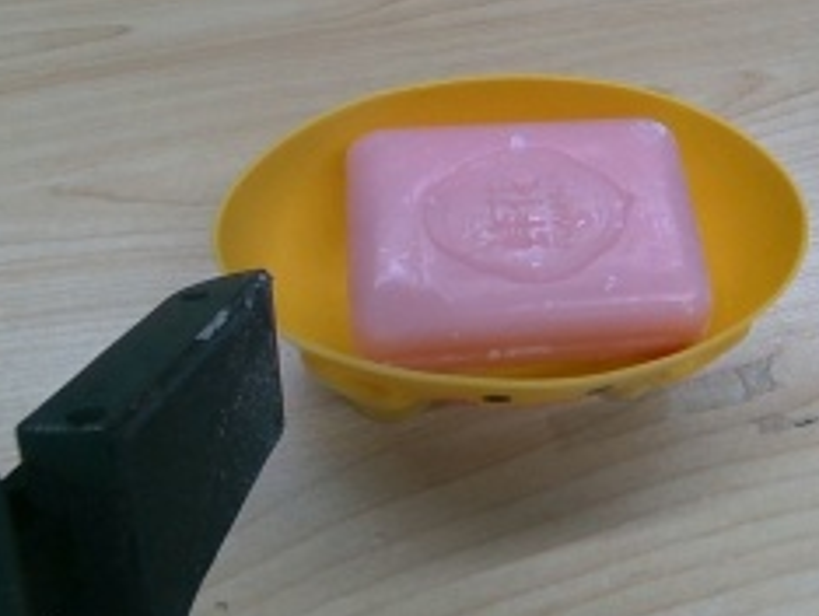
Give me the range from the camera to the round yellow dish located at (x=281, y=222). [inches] 6.7 in
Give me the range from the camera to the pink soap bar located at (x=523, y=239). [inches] 6.3 in
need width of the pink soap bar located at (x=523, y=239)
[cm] 7.4 cm
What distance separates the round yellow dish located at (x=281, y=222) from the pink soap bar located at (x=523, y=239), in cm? 5.4 cm
